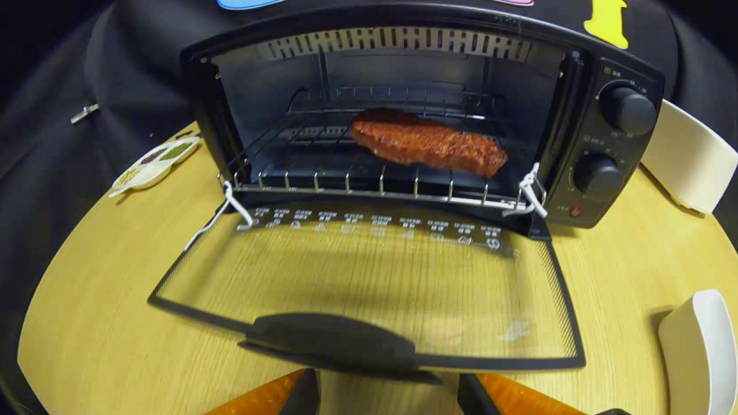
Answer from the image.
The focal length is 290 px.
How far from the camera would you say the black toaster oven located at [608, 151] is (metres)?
roughly 0.142 m
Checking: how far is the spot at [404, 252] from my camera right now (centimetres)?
roughly 20.9 cm
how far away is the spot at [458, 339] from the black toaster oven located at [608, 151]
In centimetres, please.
roughly 17.8 cm
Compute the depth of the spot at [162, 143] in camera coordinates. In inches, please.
roughly 26.7 in
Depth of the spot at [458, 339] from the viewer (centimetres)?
roughly 15.0 cm
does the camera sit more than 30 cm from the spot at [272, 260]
no
